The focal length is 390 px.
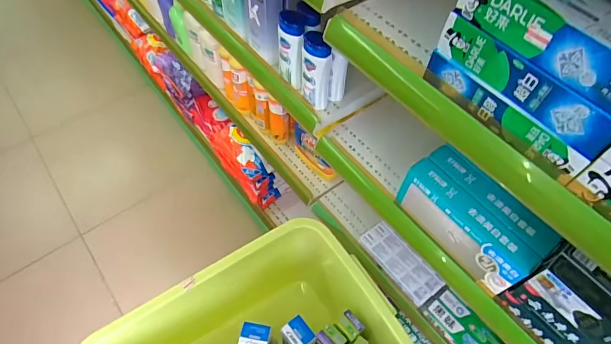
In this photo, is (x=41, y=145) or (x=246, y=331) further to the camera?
(x=41, y=145)

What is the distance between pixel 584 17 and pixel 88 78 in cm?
202.0

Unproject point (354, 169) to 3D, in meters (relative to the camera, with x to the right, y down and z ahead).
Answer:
(0.097, -0.005, 0.767)

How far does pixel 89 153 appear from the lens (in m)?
1.767

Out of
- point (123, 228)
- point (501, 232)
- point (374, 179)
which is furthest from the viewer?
point (123, 228)

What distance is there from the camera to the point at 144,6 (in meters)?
1.469

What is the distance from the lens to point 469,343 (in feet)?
2.664

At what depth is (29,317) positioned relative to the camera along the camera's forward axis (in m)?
1.339

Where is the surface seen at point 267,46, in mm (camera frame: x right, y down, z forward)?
(-78, -260, 802)

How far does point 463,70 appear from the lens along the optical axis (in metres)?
0.438

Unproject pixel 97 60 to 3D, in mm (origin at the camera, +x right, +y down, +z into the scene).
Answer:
(-1020, -548, 1905)

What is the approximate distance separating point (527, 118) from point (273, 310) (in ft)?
2.540

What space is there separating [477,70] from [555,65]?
7.9 cm

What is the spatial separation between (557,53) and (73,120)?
76.55 inches

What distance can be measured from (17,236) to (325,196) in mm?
1311

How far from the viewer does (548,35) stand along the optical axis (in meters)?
0.353

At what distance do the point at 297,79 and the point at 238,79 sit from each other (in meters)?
0.360

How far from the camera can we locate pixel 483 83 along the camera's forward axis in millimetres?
424

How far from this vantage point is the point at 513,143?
0.430 meters

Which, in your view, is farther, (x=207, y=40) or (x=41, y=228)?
(x=41, y=228)

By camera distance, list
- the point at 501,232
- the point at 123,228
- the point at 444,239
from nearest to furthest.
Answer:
the point at 501,232, the point at 444,239, the point at 123,228

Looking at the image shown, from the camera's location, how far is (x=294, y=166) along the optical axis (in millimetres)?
1090

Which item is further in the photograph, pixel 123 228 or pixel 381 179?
pixel 123 228
